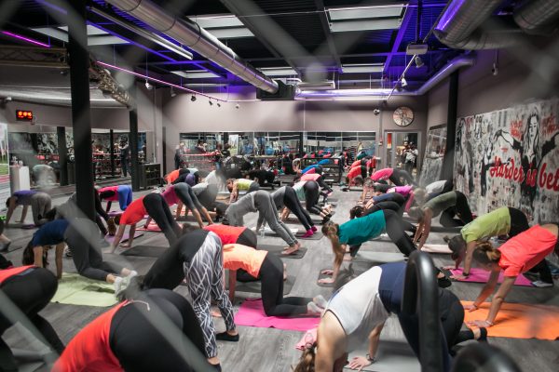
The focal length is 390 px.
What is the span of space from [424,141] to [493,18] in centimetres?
937

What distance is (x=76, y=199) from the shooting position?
17.4ft

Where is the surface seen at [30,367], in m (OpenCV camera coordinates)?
(-1.78, 1.30, 2.78)

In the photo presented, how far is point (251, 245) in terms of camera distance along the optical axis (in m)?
3.94

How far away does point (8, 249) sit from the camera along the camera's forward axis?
18.5 ft

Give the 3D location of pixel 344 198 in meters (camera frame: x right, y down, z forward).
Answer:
(1.79, 0.35, 10.78)

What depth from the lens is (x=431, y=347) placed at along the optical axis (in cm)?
68

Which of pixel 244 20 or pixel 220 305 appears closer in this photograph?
pixel 220 305

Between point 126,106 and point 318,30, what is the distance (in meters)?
5.68

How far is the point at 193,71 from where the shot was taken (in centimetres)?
1338

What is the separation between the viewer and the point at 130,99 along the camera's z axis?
34.8 ft

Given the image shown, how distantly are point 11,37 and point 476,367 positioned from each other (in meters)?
9.64

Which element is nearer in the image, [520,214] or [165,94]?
[520,214]

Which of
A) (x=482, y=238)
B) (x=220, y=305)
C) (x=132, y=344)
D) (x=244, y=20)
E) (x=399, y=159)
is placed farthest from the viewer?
(x=399, y=159)

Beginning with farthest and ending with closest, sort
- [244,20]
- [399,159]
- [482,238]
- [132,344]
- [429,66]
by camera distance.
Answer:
[399,159], [429,66], [244,20], [482,238], [132,344]

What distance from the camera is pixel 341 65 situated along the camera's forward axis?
11859 millimetres

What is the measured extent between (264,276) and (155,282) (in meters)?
0.94

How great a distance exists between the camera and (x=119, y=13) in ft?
24.0

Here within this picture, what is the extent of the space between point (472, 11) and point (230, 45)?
22.1ft

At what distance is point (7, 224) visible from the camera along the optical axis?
23.7 feet

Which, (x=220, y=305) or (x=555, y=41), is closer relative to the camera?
(x=220, y=305)

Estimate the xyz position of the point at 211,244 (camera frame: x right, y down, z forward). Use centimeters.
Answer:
(-51, 43, 288)

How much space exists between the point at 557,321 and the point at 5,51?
27.5 feet
